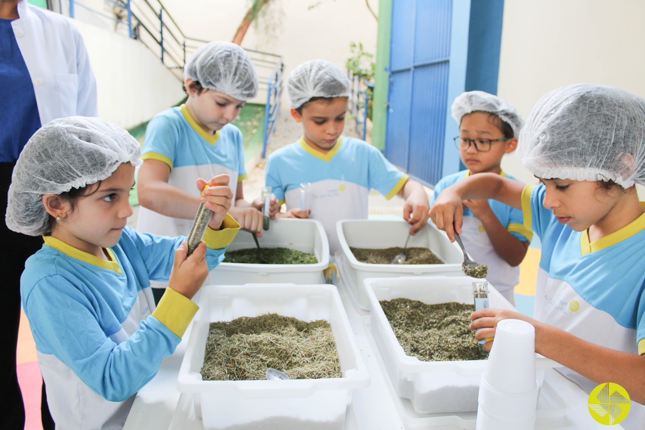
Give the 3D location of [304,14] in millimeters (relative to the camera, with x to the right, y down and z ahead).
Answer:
(-295, -3206, 6375)

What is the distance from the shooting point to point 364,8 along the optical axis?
21.5ft

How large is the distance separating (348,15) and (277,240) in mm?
6209

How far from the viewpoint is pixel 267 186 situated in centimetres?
147

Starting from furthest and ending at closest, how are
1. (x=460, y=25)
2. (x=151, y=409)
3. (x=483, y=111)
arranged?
(x=460, y=25) > (x=483, y=111) > (x=151, y=409)

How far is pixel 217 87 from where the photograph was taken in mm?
1306

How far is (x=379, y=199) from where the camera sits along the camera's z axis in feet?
18.0

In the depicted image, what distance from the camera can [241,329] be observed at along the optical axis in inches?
32.1

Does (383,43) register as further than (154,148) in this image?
Yes

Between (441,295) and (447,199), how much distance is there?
0.29 m

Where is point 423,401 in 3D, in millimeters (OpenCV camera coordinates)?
(164, 303, 646)

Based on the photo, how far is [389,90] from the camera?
6.05 metres

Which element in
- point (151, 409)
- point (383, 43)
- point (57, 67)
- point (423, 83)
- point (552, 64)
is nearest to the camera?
point (151, 409)

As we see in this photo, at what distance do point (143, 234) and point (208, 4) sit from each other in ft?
19.0

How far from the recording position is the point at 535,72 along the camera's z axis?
8.19 feet

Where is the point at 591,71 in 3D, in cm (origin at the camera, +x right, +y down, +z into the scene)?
(140, -75, 207)

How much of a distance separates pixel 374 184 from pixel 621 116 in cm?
98

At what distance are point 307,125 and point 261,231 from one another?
1.72ft

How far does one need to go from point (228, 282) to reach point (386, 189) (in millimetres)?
811

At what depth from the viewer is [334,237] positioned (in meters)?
1.53

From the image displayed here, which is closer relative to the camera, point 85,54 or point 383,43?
point 85,54

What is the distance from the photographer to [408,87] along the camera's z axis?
201 inches

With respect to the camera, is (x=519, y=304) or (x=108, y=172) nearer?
(x=108, y=172)
